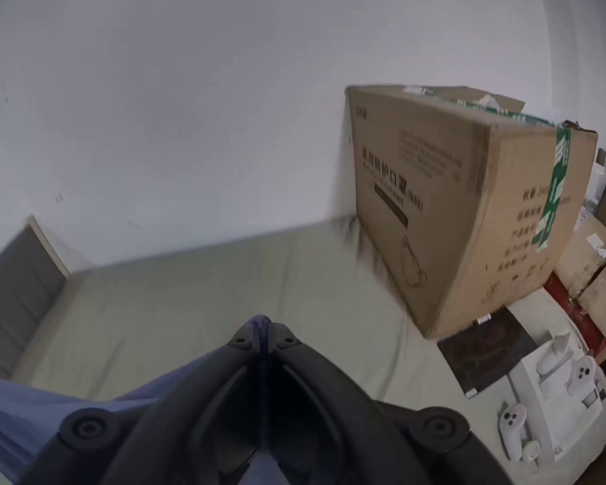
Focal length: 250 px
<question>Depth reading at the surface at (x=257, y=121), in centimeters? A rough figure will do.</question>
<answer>75 centimeters</answer>
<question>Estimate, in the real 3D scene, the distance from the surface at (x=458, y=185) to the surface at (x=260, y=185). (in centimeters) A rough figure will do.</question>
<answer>68 centimeters</answer>
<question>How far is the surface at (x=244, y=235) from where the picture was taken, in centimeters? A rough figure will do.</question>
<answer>99 centimeters</answer>
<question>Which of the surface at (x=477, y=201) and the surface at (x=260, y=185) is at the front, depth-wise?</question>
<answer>The surface at (x=477, y=201)</answer>
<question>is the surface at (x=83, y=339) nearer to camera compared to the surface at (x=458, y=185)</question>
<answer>Nope</answer>
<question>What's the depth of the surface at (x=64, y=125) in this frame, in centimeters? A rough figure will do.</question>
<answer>55 centimeters</answer>
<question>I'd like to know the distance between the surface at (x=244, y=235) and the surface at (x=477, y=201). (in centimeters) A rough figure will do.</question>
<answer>84 centimeters</answer>
